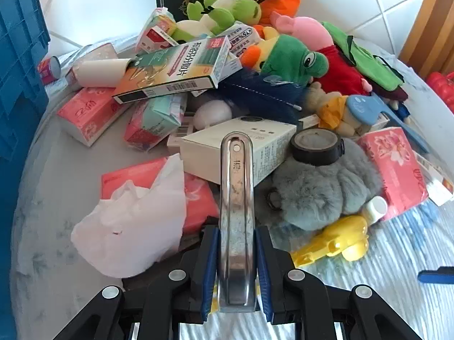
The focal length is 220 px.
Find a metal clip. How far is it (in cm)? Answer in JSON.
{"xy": [236, 267], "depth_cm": 10.5}
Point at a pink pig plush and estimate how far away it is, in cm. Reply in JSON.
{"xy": [342, 78], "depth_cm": 29.6}
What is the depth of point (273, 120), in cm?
25.9
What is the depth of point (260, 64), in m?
0.281
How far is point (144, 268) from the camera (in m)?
0.181
